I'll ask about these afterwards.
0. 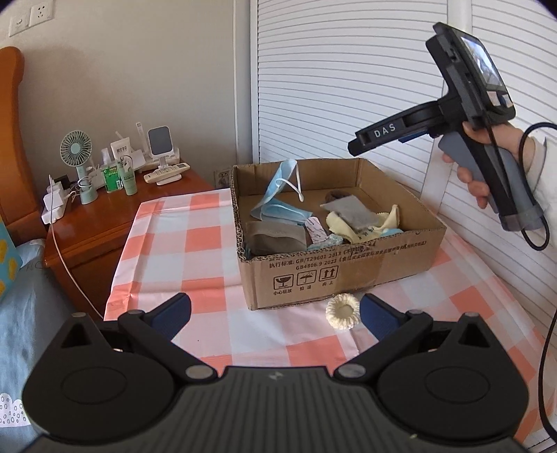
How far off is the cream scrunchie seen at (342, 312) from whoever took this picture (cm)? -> About 26.5 centimeters
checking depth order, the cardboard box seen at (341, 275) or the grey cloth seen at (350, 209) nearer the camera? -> The cardboard box
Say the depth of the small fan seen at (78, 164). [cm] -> About 54.8 centimeters
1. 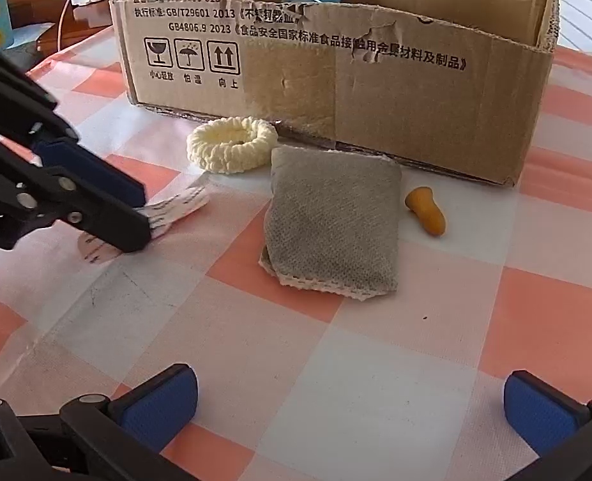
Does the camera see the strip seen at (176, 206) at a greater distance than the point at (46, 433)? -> Yes
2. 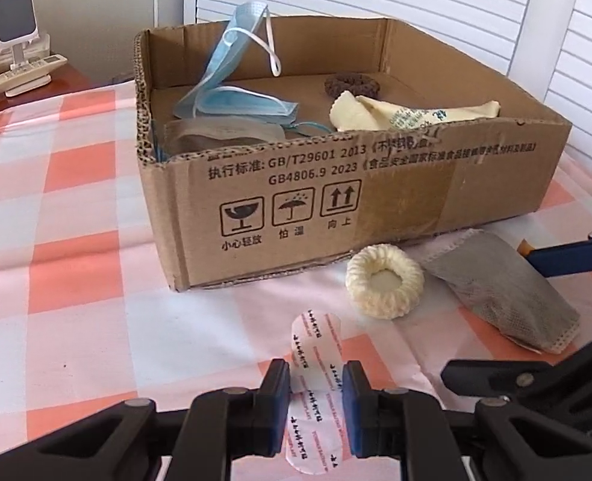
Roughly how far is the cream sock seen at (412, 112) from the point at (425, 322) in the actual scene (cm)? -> About 16.7 centimeters
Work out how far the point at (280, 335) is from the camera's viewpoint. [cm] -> About 20.8 centimeters
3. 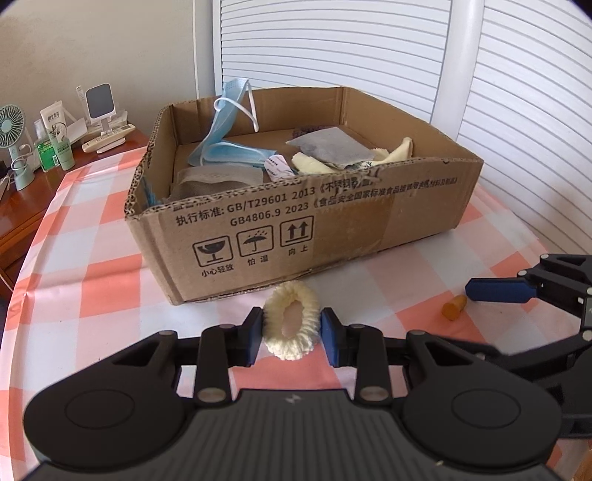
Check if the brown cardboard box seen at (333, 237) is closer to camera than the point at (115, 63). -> Yes
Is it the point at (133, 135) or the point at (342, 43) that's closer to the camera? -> The point at (342, 43)
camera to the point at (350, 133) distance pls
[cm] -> About 35.1 centimeters
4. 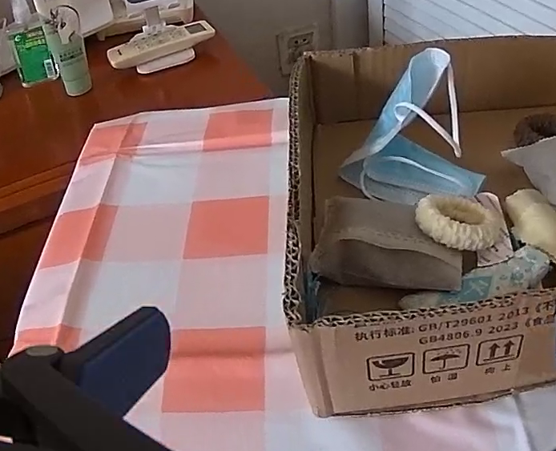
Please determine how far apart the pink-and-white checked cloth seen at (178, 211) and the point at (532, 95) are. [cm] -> About 28.3 centimeters
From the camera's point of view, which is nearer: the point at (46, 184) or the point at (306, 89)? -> The point at (306, 89)
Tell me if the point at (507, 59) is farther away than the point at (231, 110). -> No
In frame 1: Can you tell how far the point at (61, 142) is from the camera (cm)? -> About 18.3 centimeters
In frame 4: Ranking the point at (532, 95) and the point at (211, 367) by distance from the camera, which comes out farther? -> The point at (532, 95)
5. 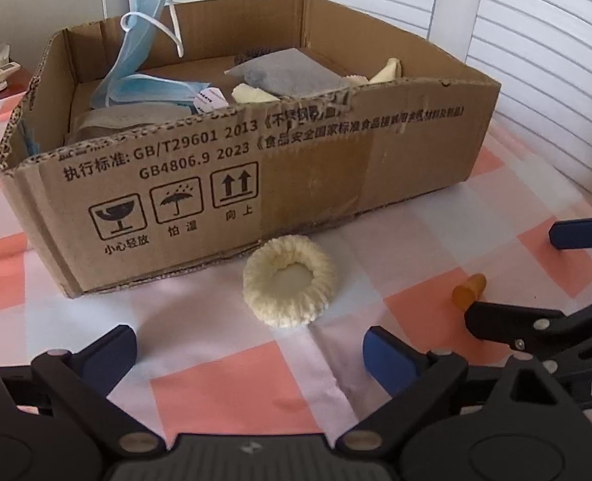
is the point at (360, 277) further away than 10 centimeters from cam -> Yes
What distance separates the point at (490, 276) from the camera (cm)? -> About 19.1 centimeters
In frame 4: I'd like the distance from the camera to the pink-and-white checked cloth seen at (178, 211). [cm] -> About 41.3 centimeters
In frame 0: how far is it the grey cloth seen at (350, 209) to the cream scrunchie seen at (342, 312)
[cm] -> About 16.8 centimeters
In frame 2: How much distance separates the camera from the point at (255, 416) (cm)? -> About 10.1 centimeters
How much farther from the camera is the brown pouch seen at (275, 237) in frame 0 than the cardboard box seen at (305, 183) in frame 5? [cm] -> 15.1 centimeters
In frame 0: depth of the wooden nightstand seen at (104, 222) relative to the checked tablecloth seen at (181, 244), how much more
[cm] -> About 14.5 centimeters
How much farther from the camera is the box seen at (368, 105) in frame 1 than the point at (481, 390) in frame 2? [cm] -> 5.7 centimeters
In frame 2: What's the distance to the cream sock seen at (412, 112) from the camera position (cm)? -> About 31.2 centimeters
